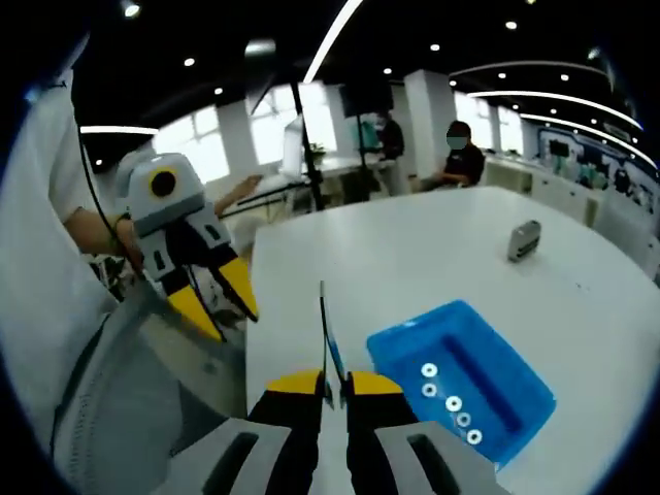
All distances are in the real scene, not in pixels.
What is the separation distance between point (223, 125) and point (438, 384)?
447.5cm

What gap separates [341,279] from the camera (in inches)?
14.77

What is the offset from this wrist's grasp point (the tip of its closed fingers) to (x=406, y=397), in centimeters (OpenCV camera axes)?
(6.9, 7.1, 5.3)

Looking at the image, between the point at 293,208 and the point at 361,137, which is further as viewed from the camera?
the point at 293,208

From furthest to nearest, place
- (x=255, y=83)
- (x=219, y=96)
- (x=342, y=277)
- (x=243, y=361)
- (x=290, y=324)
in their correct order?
(x=219, y=96) → (x=255, y=83) → (x=342, y=277) → (x=290, y=324) → (x=243, y=361)

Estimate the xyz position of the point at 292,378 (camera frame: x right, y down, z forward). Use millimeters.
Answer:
(-18, 50, 85)

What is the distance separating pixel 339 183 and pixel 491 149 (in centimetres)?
433.8

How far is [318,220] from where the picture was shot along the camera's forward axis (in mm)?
661

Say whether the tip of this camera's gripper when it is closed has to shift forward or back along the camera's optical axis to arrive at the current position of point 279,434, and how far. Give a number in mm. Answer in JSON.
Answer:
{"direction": "back", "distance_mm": 78}

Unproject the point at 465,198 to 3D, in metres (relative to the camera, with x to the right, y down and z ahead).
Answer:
(0.509, -0.251, 0.702)

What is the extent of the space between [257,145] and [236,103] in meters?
0.999

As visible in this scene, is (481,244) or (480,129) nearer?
(481,244)

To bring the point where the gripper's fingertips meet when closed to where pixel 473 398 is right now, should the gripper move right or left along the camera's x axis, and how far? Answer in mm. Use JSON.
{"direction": "right", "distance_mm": 138}

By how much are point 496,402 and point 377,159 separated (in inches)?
92.70

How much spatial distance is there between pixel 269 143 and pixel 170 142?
208.8 centimetres

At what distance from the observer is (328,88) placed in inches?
124.27

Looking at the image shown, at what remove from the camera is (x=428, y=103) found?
105.63 inches

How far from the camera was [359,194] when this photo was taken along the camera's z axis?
2544mm

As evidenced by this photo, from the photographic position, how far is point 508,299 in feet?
0.843

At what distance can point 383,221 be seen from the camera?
584 millimetres

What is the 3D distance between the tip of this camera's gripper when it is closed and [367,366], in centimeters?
11.7

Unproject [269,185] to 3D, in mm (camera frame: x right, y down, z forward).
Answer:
(-256, -320, 823)

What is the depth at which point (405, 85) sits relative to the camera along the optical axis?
115.55 inches

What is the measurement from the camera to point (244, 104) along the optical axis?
2979 millimetres

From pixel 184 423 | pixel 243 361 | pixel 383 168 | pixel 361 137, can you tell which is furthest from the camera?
pixel 383 168

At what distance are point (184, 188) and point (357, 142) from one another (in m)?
1.913

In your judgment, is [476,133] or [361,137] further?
[476,133]
